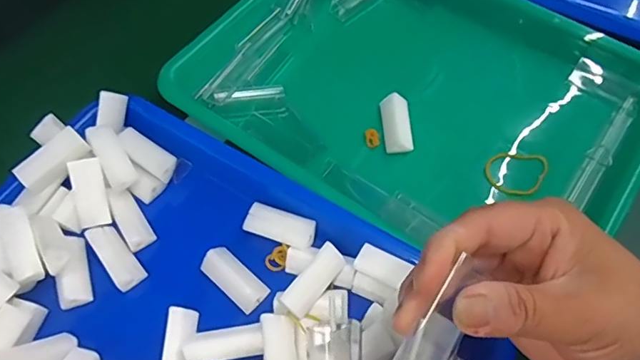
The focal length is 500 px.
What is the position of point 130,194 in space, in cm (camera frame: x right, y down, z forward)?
(-13.3, 1.1, 35.6)

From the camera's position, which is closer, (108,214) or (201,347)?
(201,347)

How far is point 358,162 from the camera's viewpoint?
371 mm

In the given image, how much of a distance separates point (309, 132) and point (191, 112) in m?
0.09

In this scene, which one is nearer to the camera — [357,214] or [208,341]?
[208,341]

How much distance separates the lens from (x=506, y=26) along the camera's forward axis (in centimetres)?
42.9

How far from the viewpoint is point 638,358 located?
0.616 ft

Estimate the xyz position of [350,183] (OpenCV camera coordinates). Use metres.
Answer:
(0.022, 0.003, 0.361)

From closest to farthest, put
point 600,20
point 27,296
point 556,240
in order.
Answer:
point 556,240
point 27,296
point 600,20

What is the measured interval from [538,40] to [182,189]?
1.026 feet

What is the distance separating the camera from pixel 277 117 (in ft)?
1.28

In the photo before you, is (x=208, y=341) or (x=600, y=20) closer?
(x=208, y=341)

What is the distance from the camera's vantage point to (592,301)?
0.19 meters

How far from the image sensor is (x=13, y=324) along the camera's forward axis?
294 mm

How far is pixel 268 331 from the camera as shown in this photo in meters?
0.28

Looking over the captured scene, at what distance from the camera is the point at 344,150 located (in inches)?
14.86

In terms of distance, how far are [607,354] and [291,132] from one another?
0.26 meters

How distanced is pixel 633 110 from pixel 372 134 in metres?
0.21

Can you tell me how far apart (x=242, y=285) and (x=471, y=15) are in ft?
1.00

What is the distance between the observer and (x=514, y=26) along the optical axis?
425 mm

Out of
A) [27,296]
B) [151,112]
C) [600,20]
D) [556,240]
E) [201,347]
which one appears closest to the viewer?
[556,240]

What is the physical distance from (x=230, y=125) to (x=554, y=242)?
9.35 inches

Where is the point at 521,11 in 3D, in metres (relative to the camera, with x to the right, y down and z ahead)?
(0.167, -0.140, 0.417)
